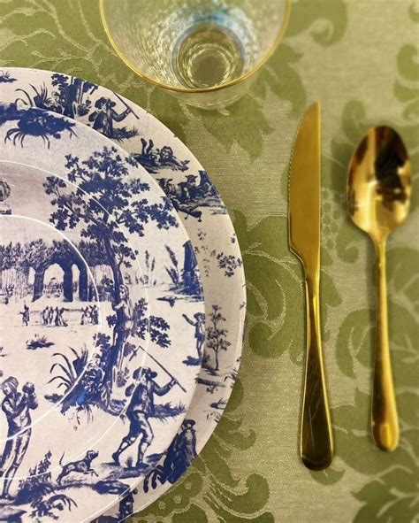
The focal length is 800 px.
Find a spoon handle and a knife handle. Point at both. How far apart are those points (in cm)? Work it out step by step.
Spoon handle: at (384, 369), depth: about 48.2 cm
Knife handle: at (316, 391), depth: about 49.2 cm
Difference in the image plane: about 4.2 cm
Depth difference = 49.2 - 48.2 = 1.0 cm
Distance = sqrt(difference in the image plane^2 + depth difference^2) = sqrt(4.2^2 + 1.0^2) = 4.3 cm
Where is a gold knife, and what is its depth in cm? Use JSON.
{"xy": [312, 280], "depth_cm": 50.0}
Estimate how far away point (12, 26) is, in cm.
52.7
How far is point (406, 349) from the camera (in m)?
0.478
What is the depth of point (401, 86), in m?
0.482
